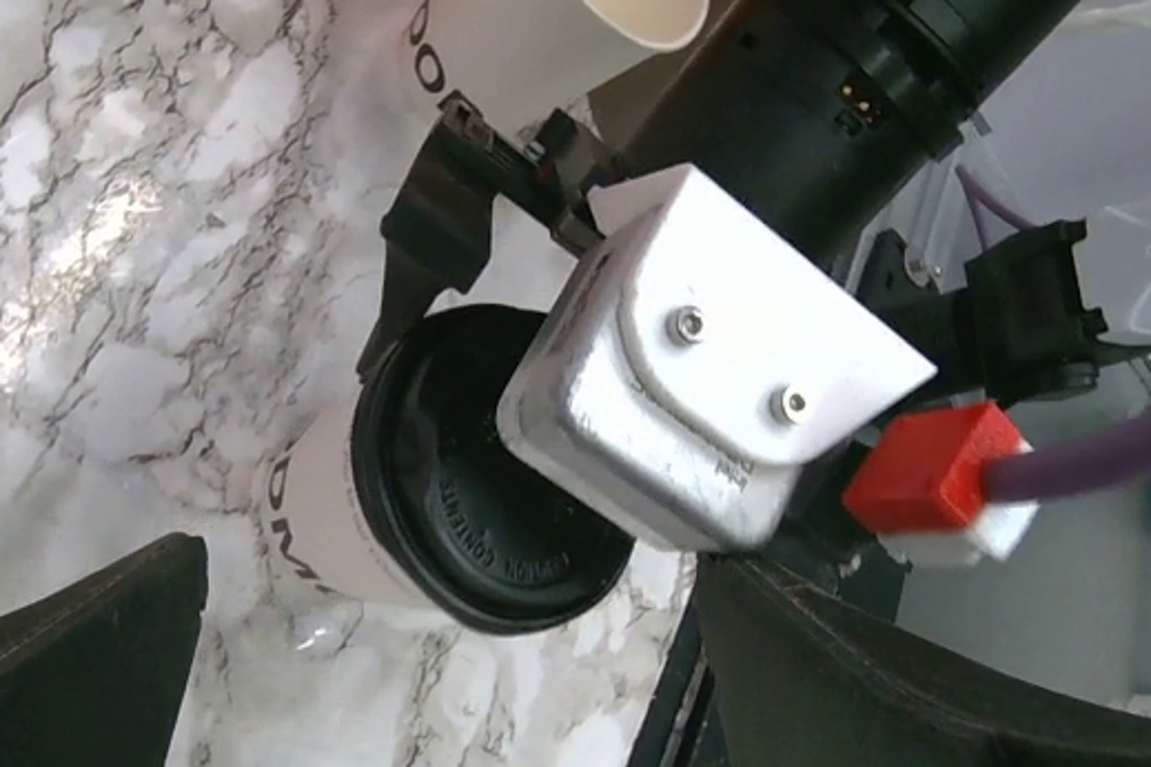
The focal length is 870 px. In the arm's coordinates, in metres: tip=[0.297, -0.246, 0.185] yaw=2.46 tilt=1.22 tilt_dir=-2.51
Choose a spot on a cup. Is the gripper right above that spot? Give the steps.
Cup: pixel (398, 504)
Spot straight below the gripper: (176, 618)
Gap right in the image: about 0.019 m
Gap up in the image: about 0.021 m
Image right, in the arm's axes = (cos(yaw), sin(yaw)) = (cos(2.46), sin(2.46)) = (-0.777, 0.630)
Image up, in the arm's axes = (-sin(yaw), cos(yaw)) = (-0.630, -0.777)
Move = gap right * image right + gap up * image up = 0.019 * (-0.777, 0.630) + 0.021 * (-0.630, -0.777) = (-0.028, -0.004) m
Target = tip + move = (0.297, -0.246) + (-0.028, -0.004) = (0.269, -0.250) m
Distance to move = sqrt((-0.028)^2 + (-0.004)^2) = 0.028 m
Lined up (within 0.02 m)? 0.028 >= 0.02, so no
